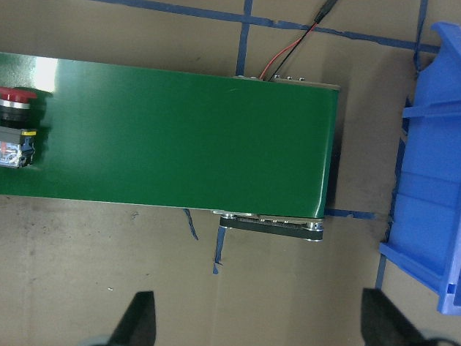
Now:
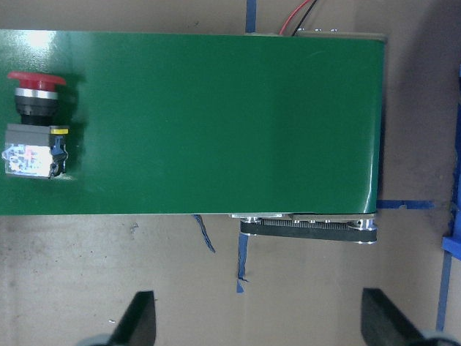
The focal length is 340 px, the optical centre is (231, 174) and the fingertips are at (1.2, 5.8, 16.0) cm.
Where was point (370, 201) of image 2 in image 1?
[319, 209]
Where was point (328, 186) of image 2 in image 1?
[287, 195]
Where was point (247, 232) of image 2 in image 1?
[225, 225]
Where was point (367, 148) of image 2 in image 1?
[320, 167]
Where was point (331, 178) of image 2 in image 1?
[290, 189]
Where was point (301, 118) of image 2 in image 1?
[269, 142]
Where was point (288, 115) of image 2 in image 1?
[259, 140]
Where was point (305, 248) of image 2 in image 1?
[270, 242]
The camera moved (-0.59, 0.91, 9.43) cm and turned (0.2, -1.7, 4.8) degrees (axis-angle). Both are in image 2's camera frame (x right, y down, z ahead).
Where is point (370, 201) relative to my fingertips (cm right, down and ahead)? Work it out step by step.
Match in image 1: (319, 209)
Lens distortion: small
Corrected for the turn = (319, 209) rotated by (-0.2, 1.7, -4.8) degrees = (333, 203)
Shift in x = 333 - 370 = -37 px
Pixels from centre = 333 - 231 = 102 px
Depth = (focal length · move right - pixels from centre · move ahead) / shift = (340 · (-0.59) - 102 · 9.43) / (-37) = (-200.6 - 961.86) / (-37) = -1162.46 / (-37) = 31.4 cm
Right of the camera = (x - centre x) · depth / focal length = (370 - 231) · 31.4 / 340 = 12.8 cm
Down from the camera = (y - centre y) · depth / focal length = (201 - 174) · 31.4 / 340 = 2.5 cm
From the fingertips = (right, down, depth) - fingertips = (12.8, 2.5, 31.4) - (1.2, 5.8, 16.0) = (11.6, -3.3, 15.4) cm
Between the fingers? no
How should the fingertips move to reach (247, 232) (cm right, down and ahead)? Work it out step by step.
Match in image 1: (225, 225)
Lens distortion: small
Corrected for the turn = (225, 225) rotated by (-0.2, 1.7, -4.8) degrees = (239, 226)
Shift in x = 239 - 247 = -8 px, too small to triangulate
Depth by eye ≈ 33.1 cm
Right of the camera = (x - centre x) · depth / focal length = (247 - 231) · 33.1 / 340 = 1.6 cm
Down from the camera = (y - centre y) · depth / focal length = (232 - 174) · 33.1 / 340 = 5.6 cm
From the fingertips = (right, down, depth) - fingertips = (1.6, 5.6, 33.1) - (1.2, 5.8, 16.0) = (0.4, -0.2, 17.1) cm
Between the fingers? no
